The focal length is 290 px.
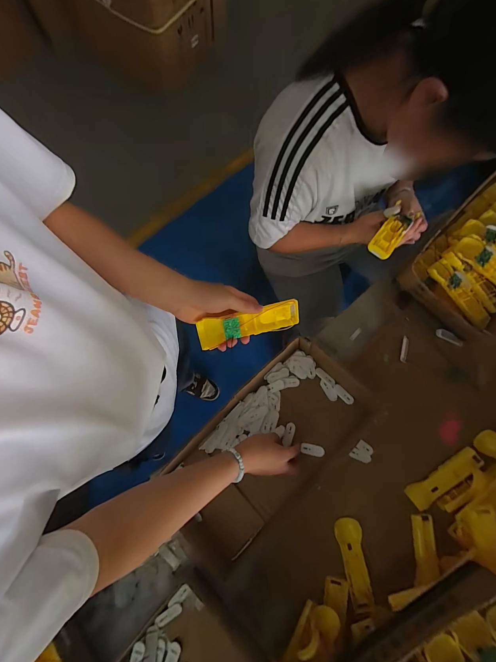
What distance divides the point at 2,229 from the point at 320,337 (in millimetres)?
597

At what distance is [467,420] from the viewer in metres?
0.63

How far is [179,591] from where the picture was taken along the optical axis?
20.67 inches

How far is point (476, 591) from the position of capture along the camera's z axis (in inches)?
17.54

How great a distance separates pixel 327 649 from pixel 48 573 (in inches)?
21.45

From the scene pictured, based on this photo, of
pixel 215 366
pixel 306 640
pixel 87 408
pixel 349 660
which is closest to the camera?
pixel 87 408

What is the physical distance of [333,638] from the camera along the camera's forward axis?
0.53m

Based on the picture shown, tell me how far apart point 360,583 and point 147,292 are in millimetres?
691

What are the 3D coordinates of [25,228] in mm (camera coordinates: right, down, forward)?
(-184, -85, 227)

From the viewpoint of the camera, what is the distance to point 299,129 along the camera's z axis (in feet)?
1.55

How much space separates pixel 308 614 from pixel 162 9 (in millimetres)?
2215

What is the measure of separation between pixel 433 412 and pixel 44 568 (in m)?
0.70

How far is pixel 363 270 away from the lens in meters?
1.00

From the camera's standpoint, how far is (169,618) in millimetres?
510

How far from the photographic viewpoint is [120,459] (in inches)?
16.01

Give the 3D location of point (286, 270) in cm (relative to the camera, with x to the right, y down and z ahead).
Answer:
(11.5, -18.3, 86.9)

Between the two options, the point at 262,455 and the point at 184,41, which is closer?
the point at 262,455

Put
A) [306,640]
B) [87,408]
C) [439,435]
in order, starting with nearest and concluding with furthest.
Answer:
[87,408] < [306,640] < [439,435]

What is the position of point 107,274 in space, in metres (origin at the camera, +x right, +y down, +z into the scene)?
(-0.182, -0.073, 0.360)

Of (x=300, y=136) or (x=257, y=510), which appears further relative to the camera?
(x=257, y=510)

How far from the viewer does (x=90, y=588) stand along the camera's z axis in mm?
281

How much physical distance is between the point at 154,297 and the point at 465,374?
2.108 ft

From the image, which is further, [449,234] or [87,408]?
[449,234]
